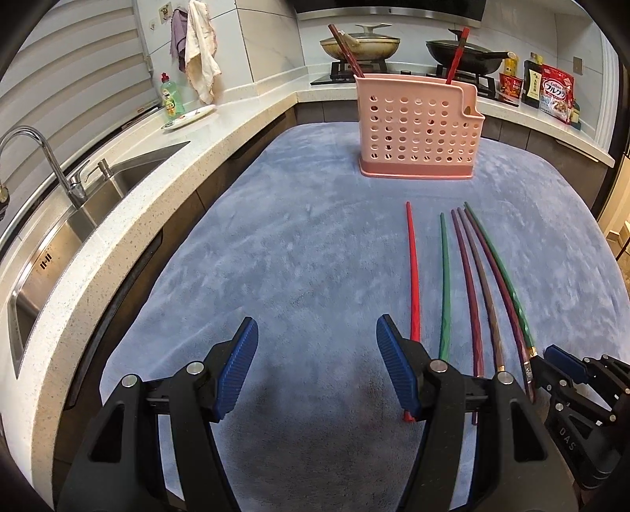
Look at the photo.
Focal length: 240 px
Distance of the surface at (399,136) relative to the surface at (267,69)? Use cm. 74.2 centimetres
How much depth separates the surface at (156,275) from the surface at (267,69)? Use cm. 40.8 centimetres
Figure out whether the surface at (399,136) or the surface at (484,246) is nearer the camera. the surface at (484,246)
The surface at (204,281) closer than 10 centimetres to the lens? no
